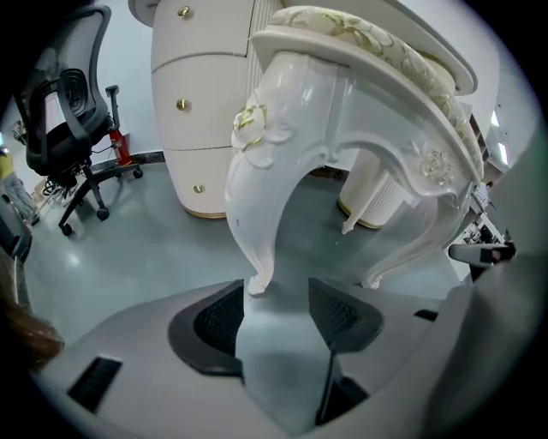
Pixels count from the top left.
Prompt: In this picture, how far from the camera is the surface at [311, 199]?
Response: Around 61.9 cm.

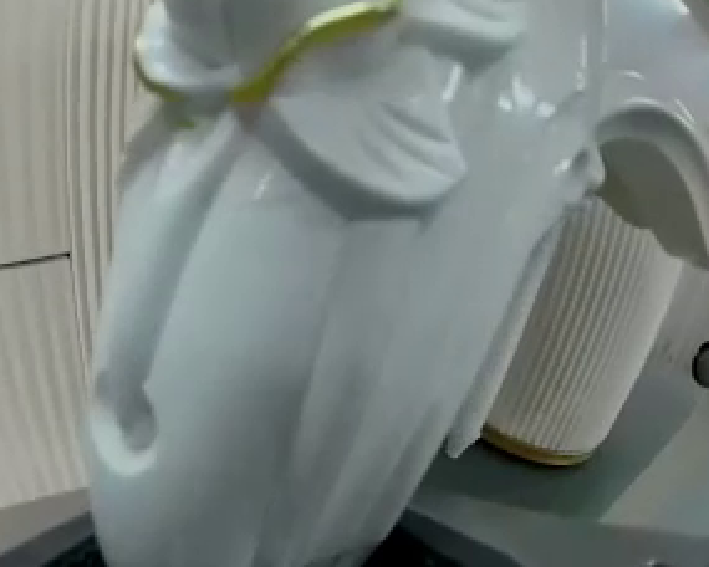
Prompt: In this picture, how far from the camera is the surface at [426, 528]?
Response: Around 7.9 cm.

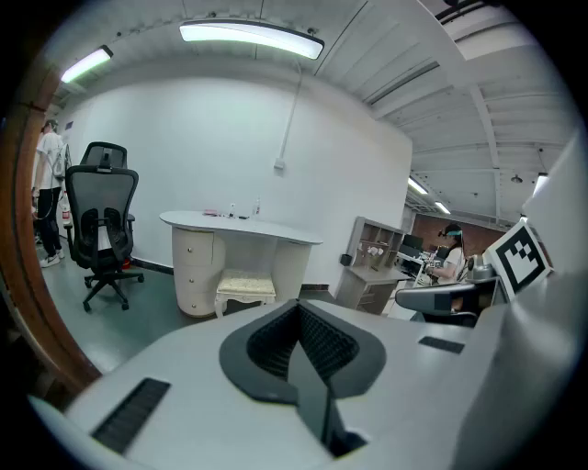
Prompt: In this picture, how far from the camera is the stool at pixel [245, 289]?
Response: Around 77.6 cm.

